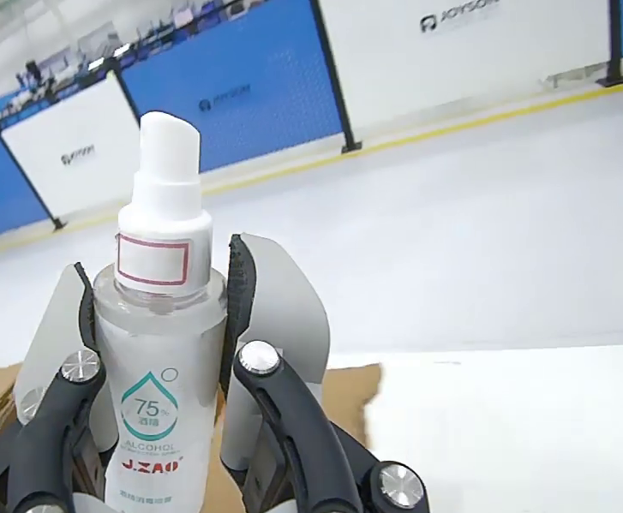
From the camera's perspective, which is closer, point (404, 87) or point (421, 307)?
point (421, 307)

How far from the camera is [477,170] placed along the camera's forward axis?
2256mm

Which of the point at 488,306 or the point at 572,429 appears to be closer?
the point at 572,429

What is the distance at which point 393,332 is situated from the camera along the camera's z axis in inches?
57.73

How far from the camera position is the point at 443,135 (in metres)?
2.71

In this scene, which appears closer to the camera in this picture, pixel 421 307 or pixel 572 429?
pixel 572 429

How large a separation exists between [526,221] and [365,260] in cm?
62.8

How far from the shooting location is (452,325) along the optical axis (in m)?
1.44

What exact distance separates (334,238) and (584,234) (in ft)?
3.09

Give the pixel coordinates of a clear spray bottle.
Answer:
(157, 367)

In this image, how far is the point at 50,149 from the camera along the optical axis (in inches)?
121.45

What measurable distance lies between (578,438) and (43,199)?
159.74 inches

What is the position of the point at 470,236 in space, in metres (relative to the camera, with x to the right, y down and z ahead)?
(0.598, -0.071, 1.815)

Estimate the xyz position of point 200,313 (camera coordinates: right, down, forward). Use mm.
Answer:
(-34, 17, 118)

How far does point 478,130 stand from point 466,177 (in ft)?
1.82

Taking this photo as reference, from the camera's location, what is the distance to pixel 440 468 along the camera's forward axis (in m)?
0.42

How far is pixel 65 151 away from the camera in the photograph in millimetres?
3089

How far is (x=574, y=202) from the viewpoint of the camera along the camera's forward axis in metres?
1.84
